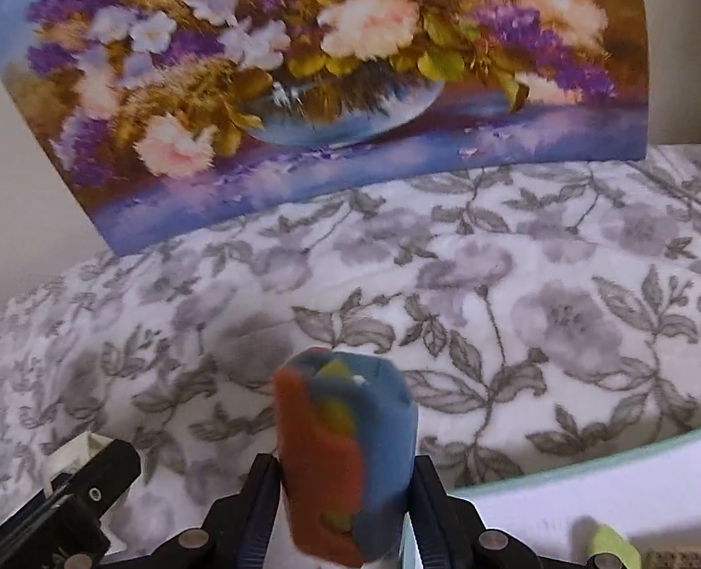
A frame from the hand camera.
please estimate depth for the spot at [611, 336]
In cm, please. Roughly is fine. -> 21 cm.
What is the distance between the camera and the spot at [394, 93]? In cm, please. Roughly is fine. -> 30 cm.
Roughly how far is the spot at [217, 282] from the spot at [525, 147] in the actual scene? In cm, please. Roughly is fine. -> 30 cm.
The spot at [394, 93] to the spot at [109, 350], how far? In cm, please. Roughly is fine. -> 34 cm.
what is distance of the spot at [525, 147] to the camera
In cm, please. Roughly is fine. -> 32 cm.
